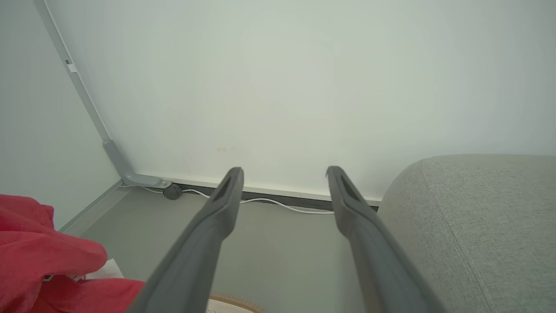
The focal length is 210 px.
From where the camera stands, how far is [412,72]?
0.40 meters

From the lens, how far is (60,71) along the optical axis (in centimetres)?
52.6

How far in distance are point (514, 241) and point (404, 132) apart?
31.6cm

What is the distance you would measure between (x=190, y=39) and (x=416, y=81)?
0.47 metres

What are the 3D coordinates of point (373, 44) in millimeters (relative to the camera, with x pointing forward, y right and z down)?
(390, 176, -202)

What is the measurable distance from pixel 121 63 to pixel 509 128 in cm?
87.7

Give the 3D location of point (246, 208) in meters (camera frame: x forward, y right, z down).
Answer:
(0.651, -0.092, 0.162)

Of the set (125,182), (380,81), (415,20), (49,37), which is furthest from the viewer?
(125,182)

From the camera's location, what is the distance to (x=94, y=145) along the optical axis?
2.043 feet

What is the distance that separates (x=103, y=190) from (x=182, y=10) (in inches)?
22.72

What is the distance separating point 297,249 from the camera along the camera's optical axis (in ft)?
1.73

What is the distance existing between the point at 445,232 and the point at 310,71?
35.3 cm

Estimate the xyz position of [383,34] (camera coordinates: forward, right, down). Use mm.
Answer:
(377, 189, -215)

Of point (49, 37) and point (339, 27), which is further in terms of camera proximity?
point (49, 37)

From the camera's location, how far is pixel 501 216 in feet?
0.68

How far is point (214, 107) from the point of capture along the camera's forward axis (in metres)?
0.54

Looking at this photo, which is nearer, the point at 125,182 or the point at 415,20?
the point at 415,20

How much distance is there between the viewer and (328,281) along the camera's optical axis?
1.505 ft

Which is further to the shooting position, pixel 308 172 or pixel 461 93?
pixel 308 172

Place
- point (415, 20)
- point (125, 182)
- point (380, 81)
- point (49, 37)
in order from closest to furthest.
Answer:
1. point (415, 20)
2. point (380, 81)
3. point (49, 37)
4. point (125, 182)

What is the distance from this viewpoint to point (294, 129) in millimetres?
524

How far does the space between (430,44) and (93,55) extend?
76.0 centimetres

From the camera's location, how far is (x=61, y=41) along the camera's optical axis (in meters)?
0.52
